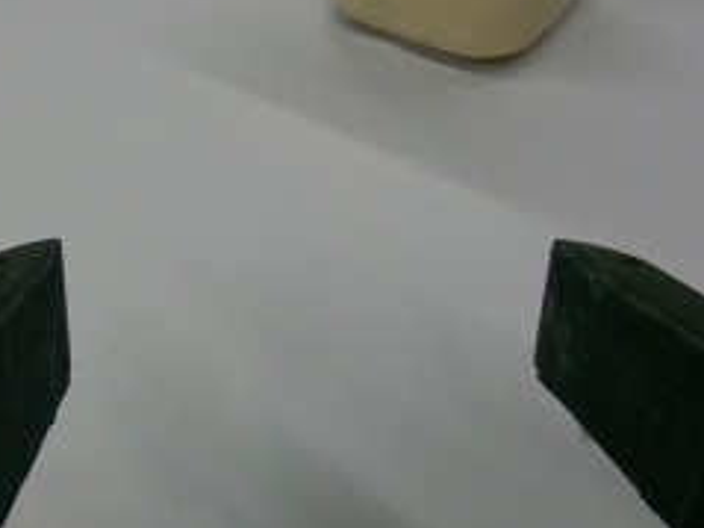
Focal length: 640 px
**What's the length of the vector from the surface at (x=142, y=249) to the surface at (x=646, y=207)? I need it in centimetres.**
14.0 cm

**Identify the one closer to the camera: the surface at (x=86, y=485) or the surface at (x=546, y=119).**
The surface at (x=86, y=485)

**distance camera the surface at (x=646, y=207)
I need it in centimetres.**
19.0 cm

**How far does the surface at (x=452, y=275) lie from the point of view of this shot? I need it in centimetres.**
17.4 cm

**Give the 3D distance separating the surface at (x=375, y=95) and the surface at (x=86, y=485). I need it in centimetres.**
15.1 cm

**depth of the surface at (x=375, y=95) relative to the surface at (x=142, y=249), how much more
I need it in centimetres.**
4.4 cm

